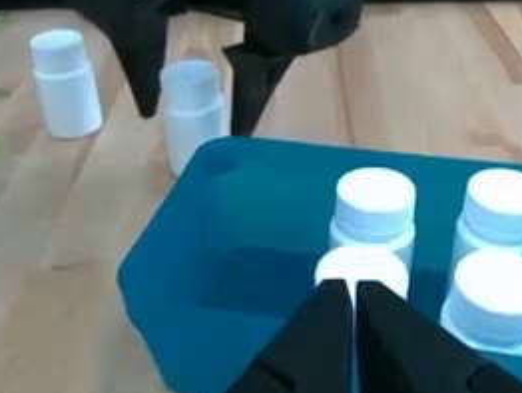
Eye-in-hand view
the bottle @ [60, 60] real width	4.1 centimetres
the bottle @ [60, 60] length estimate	7.5 centimetres
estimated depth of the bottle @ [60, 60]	44.5 centimetres
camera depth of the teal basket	35.1 centimetres
